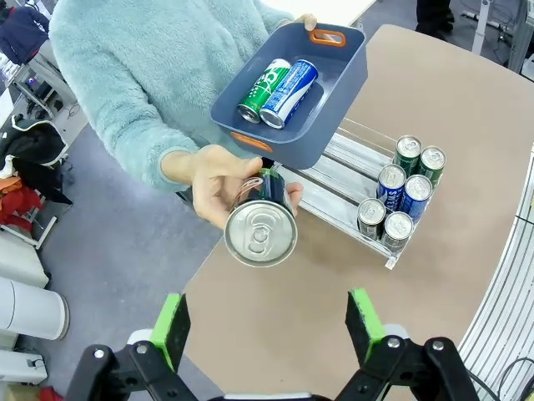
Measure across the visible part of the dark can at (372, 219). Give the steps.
Physical span ≈ 4.7 cm
Edge pixels: (357, 216), (383, 221)
Span in pixels = √((383 − 357)² + (221 − 216)²) = 26 px
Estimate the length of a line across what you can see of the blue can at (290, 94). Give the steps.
Physical span ≈ 4.7 cm
Edge pixels: (278, 86), (300, 101)
Span in pixels = √((300 − 278)² + (101 − 86)²) = 27 px
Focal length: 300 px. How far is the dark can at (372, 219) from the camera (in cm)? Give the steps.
Depth = focal length × physical span ÷ span in pixels = 300 × 4.7 ÷ 26 = 54.2 cm
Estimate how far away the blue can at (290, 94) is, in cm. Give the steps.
Depth = focal length × physical span ÷ span in pixels = 300 × 4.7 ÷ 27 = 52.2 cm
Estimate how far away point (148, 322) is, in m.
1.650
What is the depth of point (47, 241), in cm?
221.9
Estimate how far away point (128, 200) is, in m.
2.079
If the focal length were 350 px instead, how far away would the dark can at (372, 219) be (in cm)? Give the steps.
Depth = focal length × physical span ÷ span in pixels = 350 × 4.7 ÷ 26 = 63.3 cm
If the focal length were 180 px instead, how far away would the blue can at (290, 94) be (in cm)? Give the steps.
Depth = focal length × physical span ÷ span in pixels = 180 × 4.7 ÷ 27 = 31.3 cm
